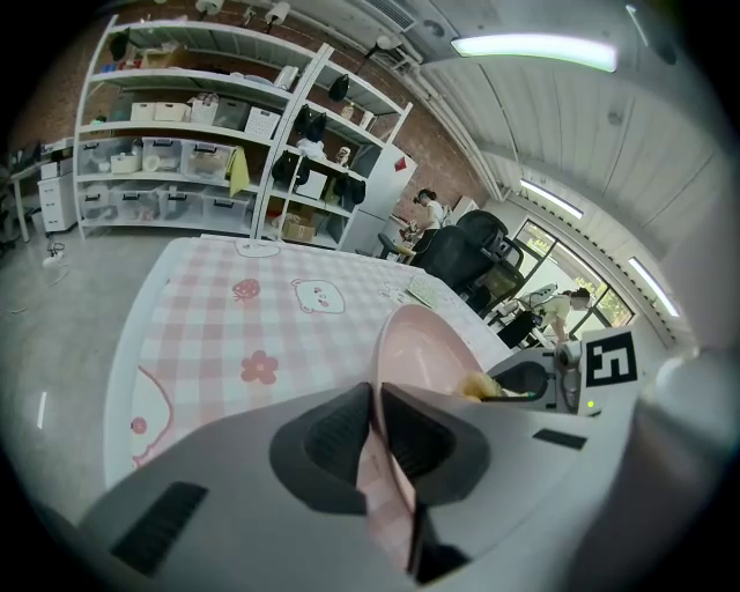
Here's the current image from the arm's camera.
[request] Quick check: how far is the point at (248, 380) from the point at (459, 258)?
1. 18.1in 2. 35.8in
[reply] 2.
[request] What's the depth to the point at (325, 369)?
1. 19.7in 2. 6.7in 3. 3.9in 4. 11.5in
[reply] 2.
[request] How far would I have to move to get from the point at (451, 346) to the point at (313, 287) in a straight line?
1. 8.6in 2. 15.9in
[reply] 1.
[request] Tell me the distance between the camera and the point at (313, 287).
1. 18.4in 2. 32.7in 3. 5.8in 4. 10.4in
[reply] 4.
[request] Let me know the depth of the point at (459, 258).
1. 246.6in 2. 62.4in 3. 124.0in 4. 31.4in
[reply] 4.
[request] What's the additional depth of the point at (374, 241) compared with the point at (451, 346)?
1. 431.3in 2. 83.4in 3. 249.4in 4. 144.2in
[reply] 2.
[request] Which object, the point at (478, 190) or the point at (248, 380), has more distance to the camera?
1. the point at (478, 190) 2. the point at (248, 380)
[reply] 1.
